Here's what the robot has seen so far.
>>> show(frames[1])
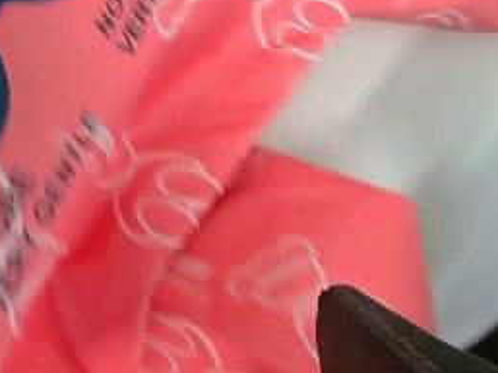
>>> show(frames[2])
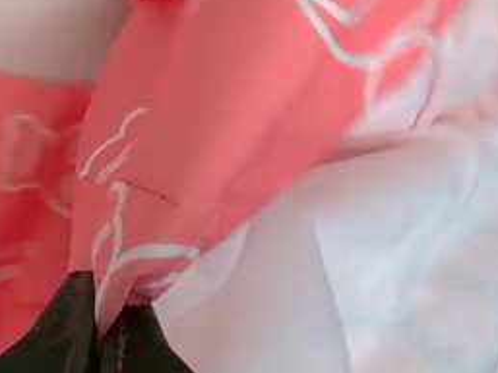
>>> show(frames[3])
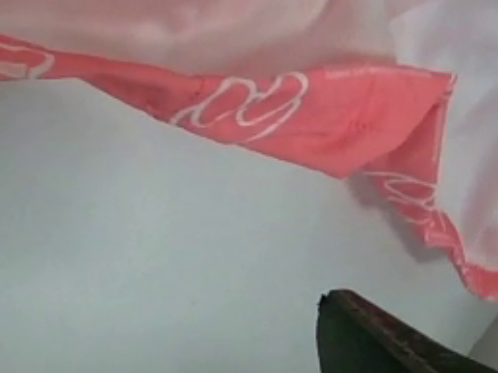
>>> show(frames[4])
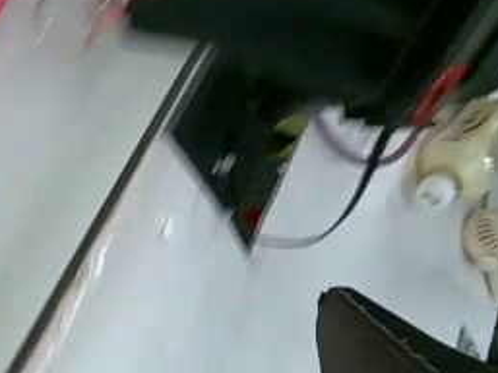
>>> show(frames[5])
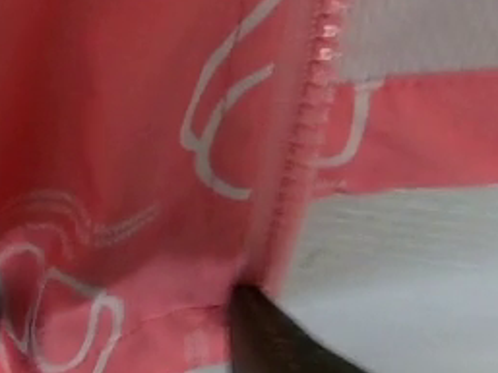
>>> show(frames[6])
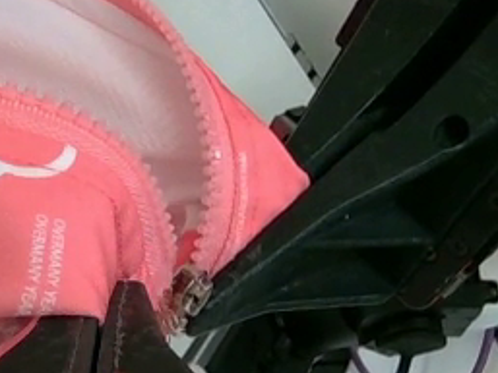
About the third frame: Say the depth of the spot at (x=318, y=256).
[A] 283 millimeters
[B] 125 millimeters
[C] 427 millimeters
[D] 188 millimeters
[C]
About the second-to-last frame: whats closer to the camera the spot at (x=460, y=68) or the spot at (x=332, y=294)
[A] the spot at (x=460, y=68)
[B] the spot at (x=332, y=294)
[A]
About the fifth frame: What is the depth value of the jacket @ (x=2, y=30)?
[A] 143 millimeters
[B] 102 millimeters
[B]
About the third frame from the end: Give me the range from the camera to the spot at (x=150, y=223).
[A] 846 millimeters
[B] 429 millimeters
[B]
